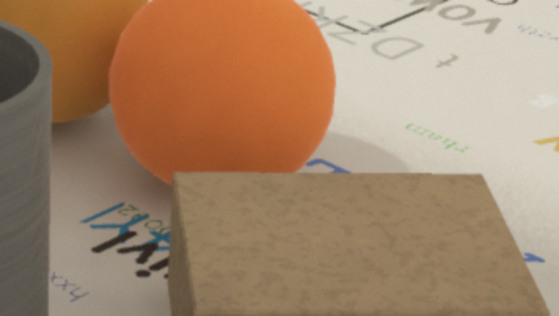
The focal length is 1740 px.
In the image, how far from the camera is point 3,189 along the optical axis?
0.409 metres

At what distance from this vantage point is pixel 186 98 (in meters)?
0.556

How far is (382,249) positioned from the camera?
49.2cm

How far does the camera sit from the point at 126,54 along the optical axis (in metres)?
0.572

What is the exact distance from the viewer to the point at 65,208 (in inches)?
22.93

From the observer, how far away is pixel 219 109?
555 mm

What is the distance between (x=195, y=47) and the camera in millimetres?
557
